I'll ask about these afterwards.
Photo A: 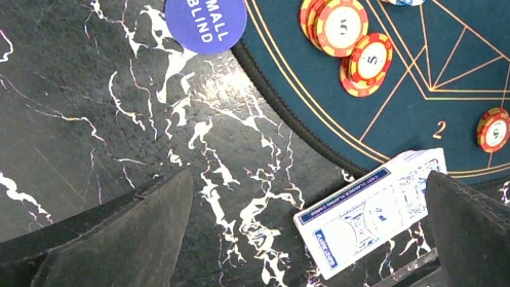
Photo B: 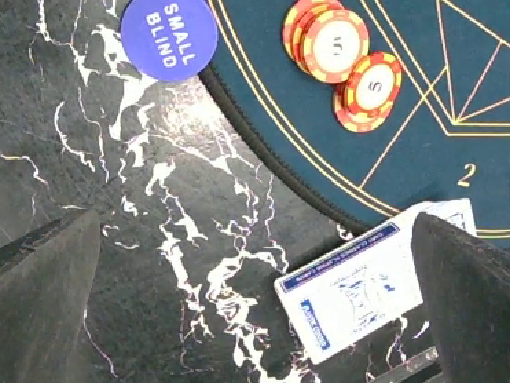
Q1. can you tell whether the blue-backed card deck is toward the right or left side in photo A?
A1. right

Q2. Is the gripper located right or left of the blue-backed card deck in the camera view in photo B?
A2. left

